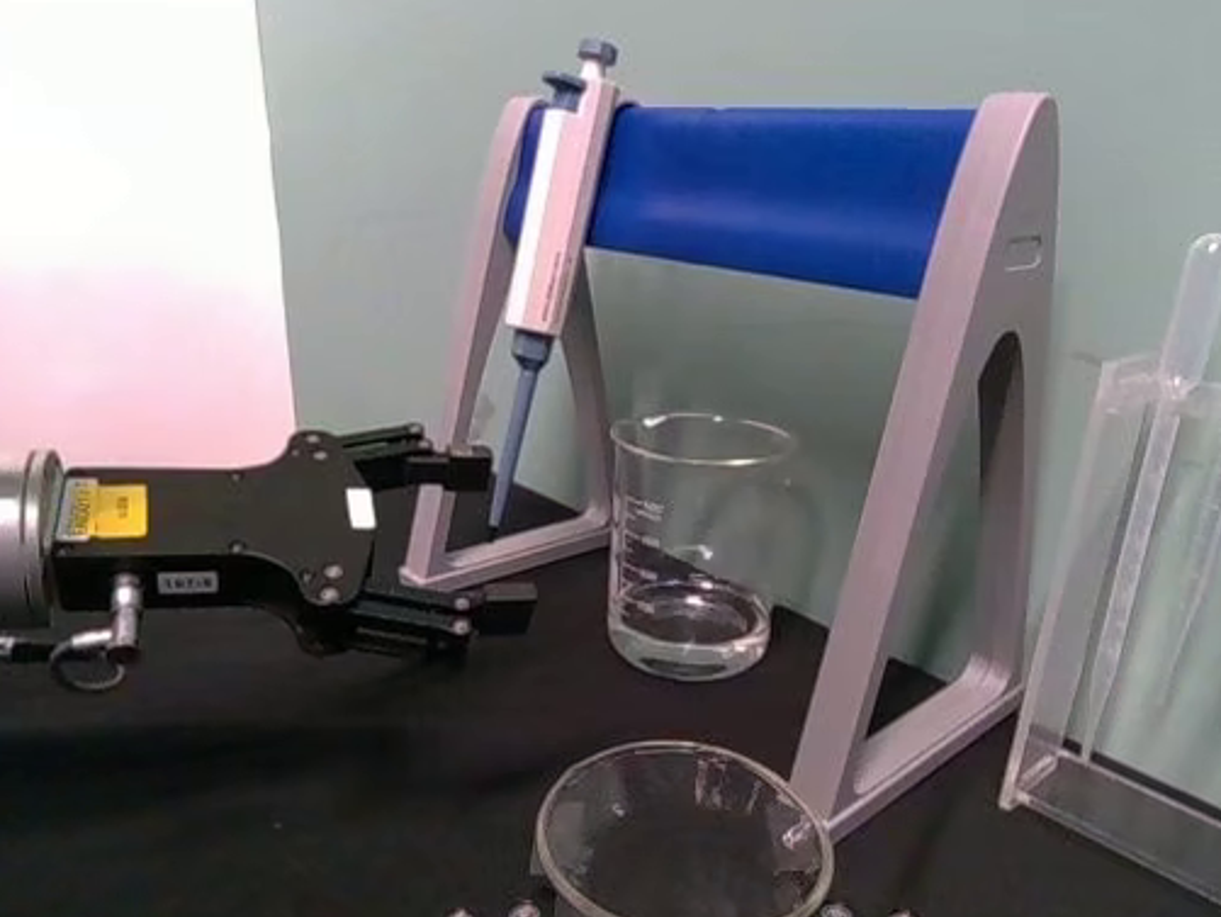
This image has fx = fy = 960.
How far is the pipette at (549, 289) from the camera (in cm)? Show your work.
Physical span ≈ 2.9 cm
Endpoints: (511, 283), (571, 294)
Apparent span = √((571 - 511)² + (294 - 283)²) = 61 px
Distance from the camera = focal length · physical span / apparent span = 960 · 2.9 / 61 = 45.6 cm
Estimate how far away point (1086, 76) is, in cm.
38.1
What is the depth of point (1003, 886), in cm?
35.2
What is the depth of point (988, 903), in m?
0.34
